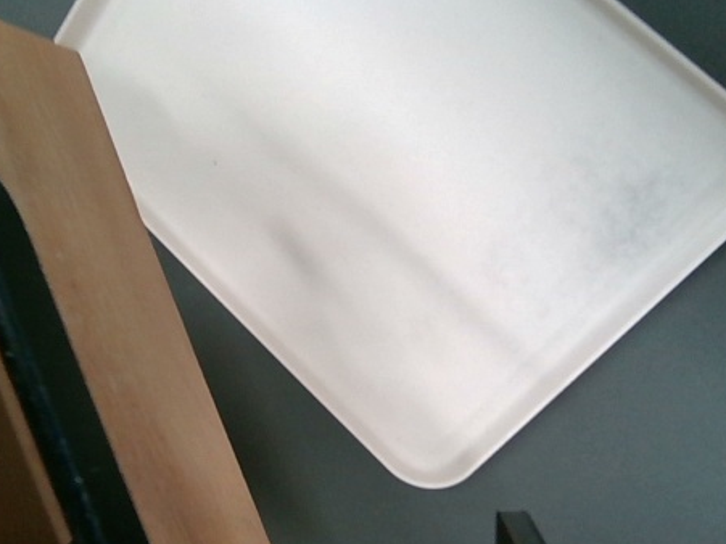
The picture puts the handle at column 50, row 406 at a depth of 10.8 centimeters.
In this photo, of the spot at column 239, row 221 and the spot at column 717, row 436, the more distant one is the spot at column 239, row 221.
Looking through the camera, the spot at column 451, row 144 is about 35.3 centimeters away.
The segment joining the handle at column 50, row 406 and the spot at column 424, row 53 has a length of 29.8 centimeters.
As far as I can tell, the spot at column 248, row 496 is 20.0 centimeters from the camera.
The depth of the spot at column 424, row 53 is 35.3 centimeters.
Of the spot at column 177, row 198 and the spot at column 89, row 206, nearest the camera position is the spot at column 89, row 206.
